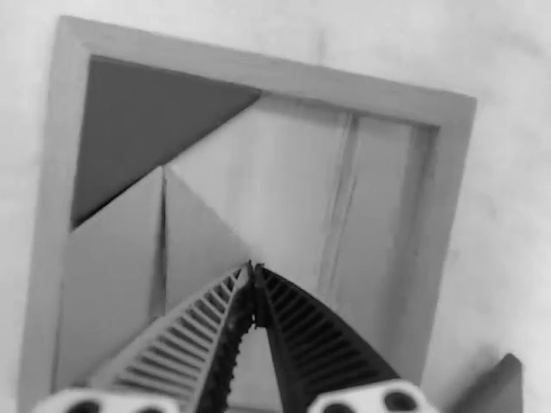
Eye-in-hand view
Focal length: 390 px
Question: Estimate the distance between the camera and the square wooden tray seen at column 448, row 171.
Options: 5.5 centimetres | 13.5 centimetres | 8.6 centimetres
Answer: 13.5 centimetres

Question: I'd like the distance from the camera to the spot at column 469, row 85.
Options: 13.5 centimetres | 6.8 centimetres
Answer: 13.5 centimetres

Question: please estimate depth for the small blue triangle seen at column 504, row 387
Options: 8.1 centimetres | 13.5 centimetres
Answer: 13.5 centimetres

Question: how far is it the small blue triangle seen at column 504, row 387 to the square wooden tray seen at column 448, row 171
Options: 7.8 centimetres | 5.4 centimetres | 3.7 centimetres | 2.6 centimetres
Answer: 7.8 centimetres

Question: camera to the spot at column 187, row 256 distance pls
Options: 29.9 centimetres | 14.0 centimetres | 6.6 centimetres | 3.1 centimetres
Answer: 14.0 centimetres

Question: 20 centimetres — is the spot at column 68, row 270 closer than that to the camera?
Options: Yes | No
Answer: Yes

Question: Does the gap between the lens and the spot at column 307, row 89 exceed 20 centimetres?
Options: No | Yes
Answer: No

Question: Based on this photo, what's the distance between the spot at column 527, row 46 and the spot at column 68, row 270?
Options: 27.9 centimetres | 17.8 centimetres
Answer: 17.8 centimetres

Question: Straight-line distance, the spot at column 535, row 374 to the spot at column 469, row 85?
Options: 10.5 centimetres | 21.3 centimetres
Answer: 10.5 centimetres

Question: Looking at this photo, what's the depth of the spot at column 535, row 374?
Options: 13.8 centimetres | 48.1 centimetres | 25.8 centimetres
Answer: 13.8 centimetres

